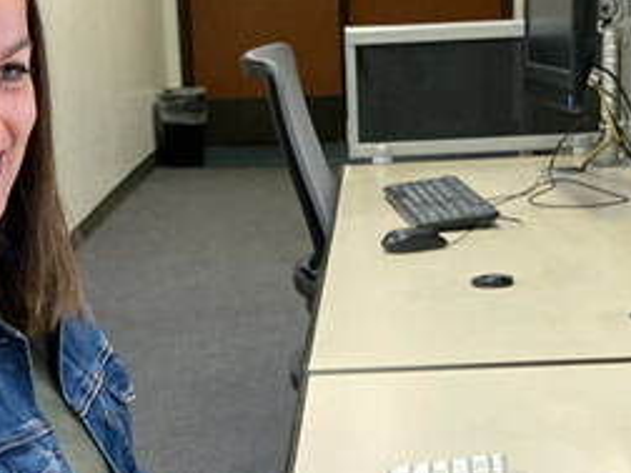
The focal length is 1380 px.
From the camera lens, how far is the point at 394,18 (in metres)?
7.75

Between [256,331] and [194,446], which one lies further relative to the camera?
[256,331]

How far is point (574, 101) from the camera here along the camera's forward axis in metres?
2.77

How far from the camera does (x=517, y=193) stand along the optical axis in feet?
9.29

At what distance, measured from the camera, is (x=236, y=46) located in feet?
25.6

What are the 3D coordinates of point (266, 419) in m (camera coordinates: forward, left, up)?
(3.49, 0.13, -0.47)

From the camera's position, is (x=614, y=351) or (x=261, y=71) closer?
(x=614, y=351)

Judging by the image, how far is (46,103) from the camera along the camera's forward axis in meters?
1.41

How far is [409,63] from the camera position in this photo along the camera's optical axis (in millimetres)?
3241

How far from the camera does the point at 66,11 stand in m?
5.12

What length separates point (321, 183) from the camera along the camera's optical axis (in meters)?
2.76

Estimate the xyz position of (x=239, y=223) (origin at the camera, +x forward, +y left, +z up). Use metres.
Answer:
(5.87, 0.33, 0.05)

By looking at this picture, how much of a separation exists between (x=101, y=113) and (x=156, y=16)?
1.69 meters

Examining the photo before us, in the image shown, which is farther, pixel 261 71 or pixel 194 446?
pixel 194 446

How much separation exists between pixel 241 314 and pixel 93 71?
1613 millimetres

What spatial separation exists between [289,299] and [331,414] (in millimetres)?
3104

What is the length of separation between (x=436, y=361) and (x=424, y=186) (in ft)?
3.53

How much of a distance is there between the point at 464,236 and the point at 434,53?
2.81 feet

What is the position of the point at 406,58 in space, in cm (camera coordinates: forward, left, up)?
(324, -21, 41)

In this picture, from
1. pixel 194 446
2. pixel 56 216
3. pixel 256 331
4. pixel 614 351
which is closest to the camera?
pixel 56 216

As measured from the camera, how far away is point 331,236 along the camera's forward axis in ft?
8.42

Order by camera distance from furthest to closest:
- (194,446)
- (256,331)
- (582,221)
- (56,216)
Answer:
(256,331) → (194,446) → (582,221) → (56,216)

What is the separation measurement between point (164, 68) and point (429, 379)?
6.09 metres
